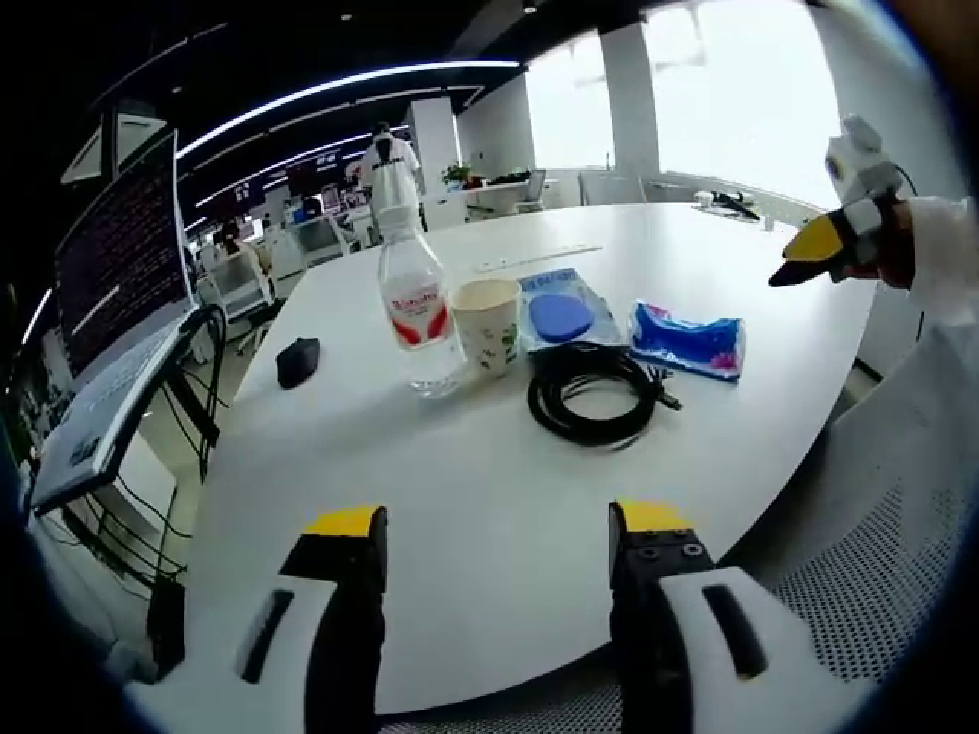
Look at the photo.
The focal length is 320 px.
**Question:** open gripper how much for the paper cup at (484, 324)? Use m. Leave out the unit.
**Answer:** 0.056

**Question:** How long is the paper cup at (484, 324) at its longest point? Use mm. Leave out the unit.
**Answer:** 95

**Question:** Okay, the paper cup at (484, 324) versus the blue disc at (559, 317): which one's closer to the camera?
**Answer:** paper cup

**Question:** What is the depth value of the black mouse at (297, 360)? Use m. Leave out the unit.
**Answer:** 0.357

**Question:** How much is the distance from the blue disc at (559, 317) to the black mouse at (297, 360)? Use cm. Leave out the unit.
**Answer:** 33.8

